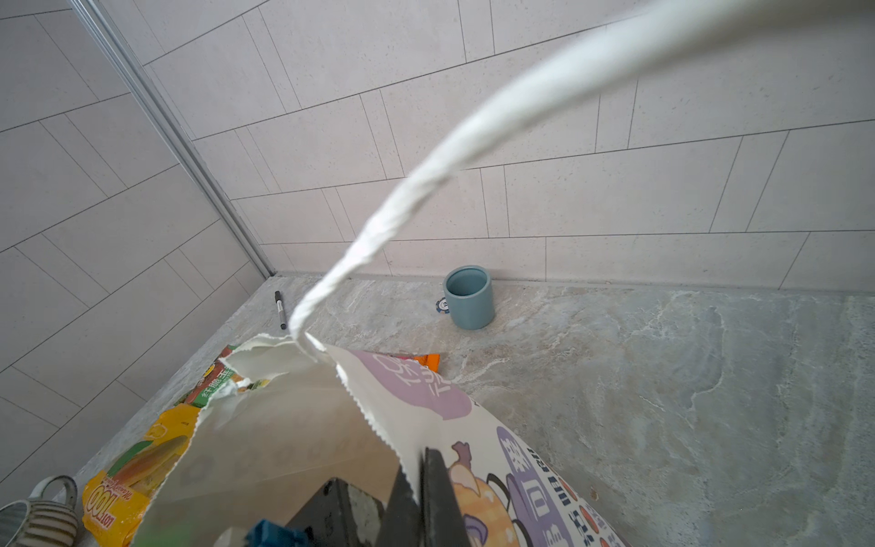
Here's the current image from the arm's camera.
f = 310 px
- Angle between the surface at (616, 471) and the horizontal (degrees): 0°
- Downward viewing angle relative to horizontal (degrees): 36°
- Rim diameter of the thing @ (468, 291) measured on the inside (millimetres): 65 millimeters
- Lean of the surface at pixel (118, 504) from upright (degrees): 76°
